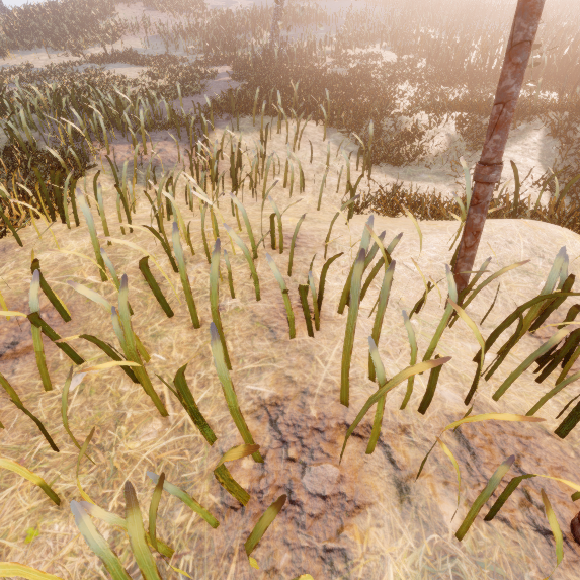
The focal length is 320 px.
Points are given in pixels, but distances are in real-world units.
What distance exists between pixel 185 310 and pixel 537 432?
316cm

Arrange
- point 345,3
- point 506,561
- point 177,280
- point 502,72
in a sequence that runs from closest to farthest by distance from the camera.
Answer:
point 506,561, point 502,72, point 177,280, point 345,3

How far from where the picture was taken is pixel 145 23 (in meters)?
25.9

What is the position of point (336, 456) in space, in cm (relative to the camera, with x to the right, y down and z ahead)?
(28, 101, 203)

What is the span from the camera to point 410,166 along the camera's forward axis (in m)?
8.66

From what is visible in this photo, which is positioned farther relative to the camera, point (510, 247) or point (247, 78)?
point (247, 78)

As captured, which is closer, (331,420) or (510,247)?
(331,420)

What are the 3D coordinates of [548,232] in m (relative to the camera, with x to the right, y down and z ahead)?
(3.64, -0.82, 4.65)

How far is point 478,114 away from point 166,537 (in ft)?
38.1

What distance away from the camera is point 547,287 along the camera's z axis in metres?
2.79

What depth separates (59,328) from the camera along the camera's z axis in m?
3.36

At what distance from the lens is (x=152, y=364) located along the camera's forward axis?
2.92 metres

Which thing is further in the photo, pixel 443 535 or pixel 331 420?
pixel 331 420

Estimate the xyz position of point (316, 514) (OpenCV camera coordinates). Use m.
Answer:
(0.14, 1.21, 1.80)

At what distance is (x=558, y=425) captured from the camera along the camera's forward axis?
8.54ft

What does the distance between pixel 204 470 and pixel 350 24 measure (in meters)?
30.8

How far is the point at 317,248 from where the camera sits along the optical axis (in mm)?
4154

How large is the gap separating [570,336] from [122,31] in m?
37.1

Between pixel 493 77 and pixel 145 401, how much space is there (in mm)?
18231

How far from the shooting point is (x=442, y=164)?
8426 mm

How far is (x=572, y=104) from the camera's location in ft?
27.6

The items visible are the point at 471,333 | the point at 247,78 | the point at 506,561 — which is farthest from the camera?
the point at 247,78

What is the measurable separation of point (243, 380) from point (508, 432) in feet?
6.39
